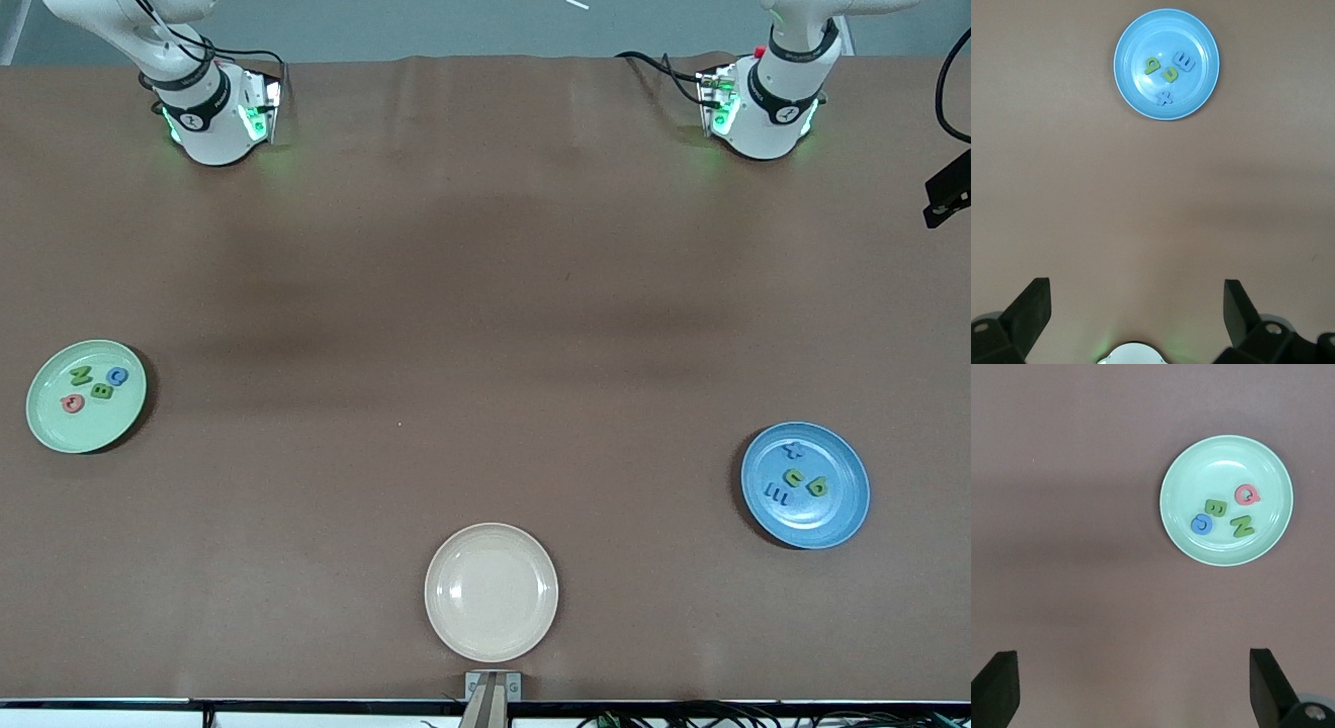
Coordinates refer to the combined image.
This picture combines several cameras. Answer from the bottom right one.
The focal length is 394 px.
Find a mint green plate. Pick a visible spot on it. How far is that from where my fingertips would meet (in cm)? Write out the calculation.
Where the fingertips would meet: pixel (1134, 656), depth ≈ 16.4 cm
Mint green plate: pixel (1224, 460), depth ≈ 58.9 cm
Forward = object depth - fingertip depth = 58.9 - 16.4 = 42.5 cm
Right of the fingertips ≈ 10.7 cm
Down from the fingertips ≈ -13.9 cm
Distance = sqrt(forward^2 + right^2 + down^2) = sqrt(42.5^2 + 10.7^2 + (-13.9)^2) = 46.0 cm
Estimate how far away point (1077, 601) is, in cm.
64.4
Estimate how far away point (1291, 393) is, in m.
0.571
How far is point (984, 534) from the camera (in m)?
0.624
